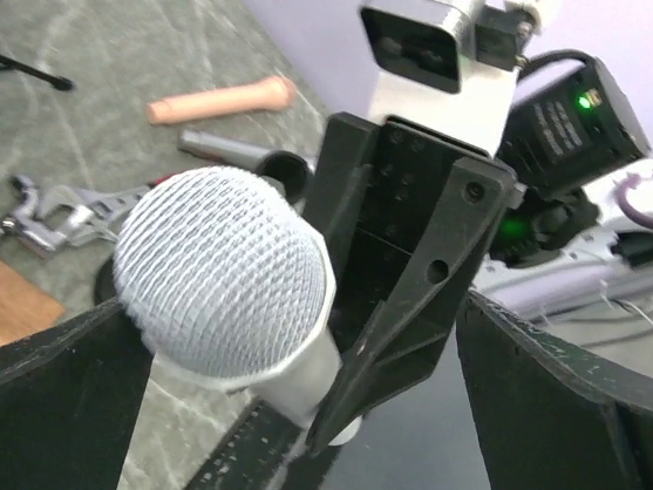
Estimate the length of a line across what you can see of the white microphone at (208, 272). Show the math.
True span: about 5.1 cm
Opposite edges: (119, 235), (326, 321)
Apparent span = sqrt((326 - 119)^2 + (321 - 235)^2) = 224 px
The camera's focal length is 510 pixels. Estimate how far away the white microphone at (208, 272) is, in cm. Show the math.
Depth = focal length * true span / apparent span = 510 * 5.1 / 224 = 11.6 cm
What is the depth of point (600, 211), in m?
0.329
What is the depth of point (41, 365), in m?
0.088
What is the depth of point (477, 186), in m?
0.189
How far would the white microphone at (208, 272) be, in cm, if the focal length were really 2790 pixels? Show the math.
Depth = focal length * true span / apparent span = 2790 * 5.1 / 224 = 63.5 cm
